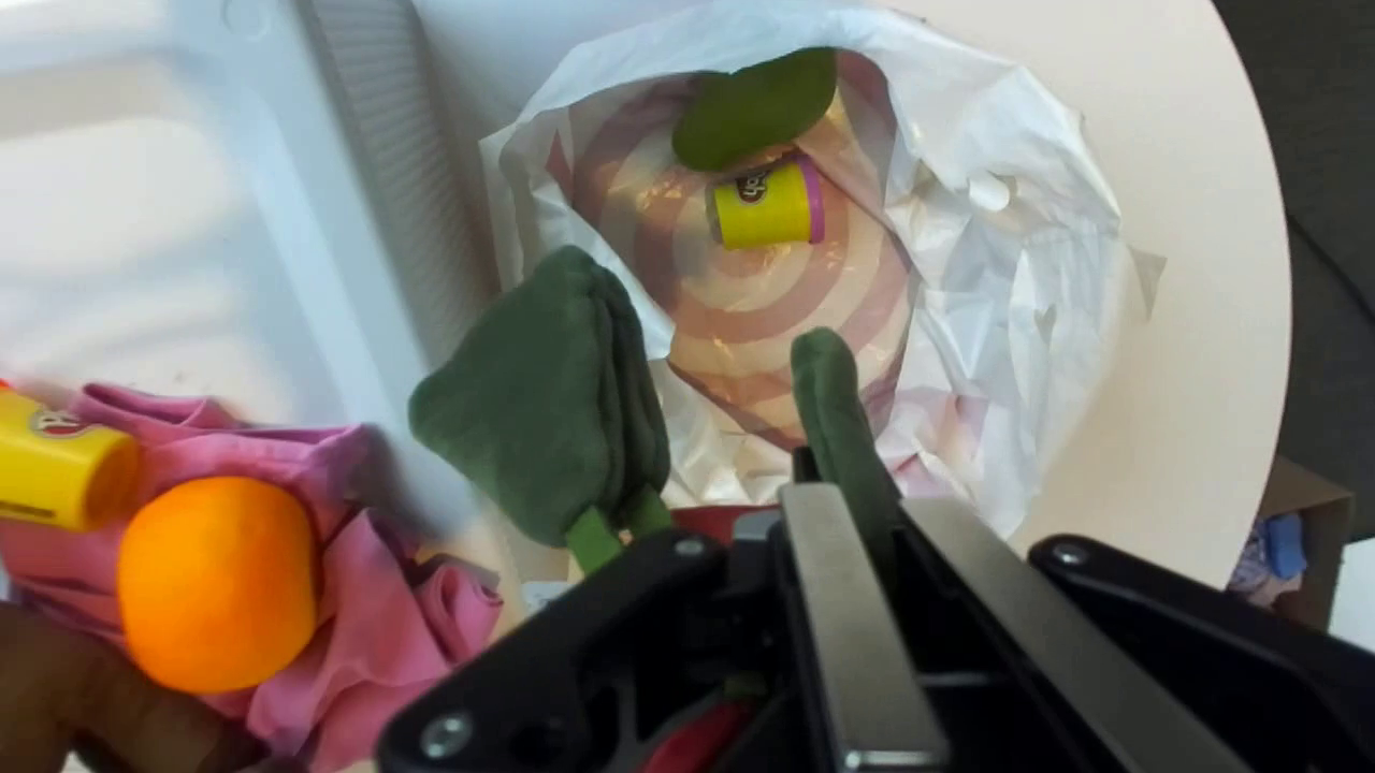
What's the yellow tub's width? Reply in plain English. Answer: Around 4.0 centimetres across.
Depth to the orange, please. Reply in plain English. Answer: Maybe 26.0 centimetres.
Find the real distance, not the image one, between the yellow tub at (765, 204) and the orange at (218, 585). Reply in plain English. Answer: Looks like 30.3 centimetres.
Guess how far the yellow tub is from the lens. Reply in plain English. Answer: I'd say 42.3 centimetres.
